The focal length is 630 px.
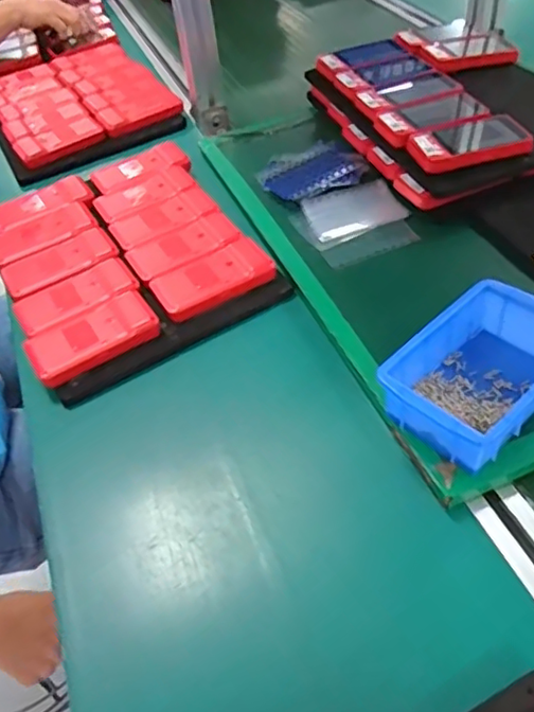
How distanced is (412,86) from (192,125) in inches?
12.89

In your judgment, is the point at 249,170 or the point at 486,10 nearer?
the point at 249,170

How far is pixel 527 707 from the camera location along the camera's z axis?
13.42 inches

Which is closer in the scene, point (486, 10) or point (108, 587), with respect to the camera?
point (108, 587)

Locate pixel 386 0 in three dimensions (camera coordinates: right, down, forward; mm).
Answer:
(248, -739, 1299)

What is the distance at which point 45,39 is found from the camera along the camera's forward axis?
1.16 meters

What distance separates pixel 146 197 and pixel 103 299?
0.18 metres

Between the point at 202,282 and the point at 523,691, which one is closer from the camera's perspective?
the point at 523,691

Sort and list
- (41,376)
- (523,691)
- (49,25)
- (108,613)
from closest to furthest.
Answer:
(523,691)
(108,613)
(41,376)
(49,25)

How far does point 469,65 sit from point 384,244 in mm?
335

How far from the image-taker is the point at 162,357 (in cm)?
60.4

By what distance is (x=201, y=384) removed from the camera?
58.2 centimetres

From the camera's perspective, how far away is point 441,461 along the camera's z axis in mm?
474

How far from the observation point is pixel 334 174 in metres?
0.74

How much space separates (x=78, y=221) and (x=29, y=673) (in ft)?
1.57

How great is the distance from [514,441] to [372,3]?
113.3cm

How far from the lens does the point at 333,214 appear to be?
0.70m

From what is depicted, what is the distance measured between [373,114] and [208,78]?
24.5 cm

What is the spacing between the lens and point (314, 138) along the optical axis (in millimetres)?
830

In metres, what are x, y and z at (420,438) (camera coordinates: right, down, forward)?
(0.117, 0.063, 0.485)

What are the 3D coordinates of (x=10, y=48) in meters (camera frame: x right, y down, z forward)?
(-0.468, -0.562, 1.146)

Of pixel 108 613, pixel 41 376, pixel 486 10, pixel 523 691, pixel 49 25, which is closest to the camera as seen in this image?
pixel 523 691

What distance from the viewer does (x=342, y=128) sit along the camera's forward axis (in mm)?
800
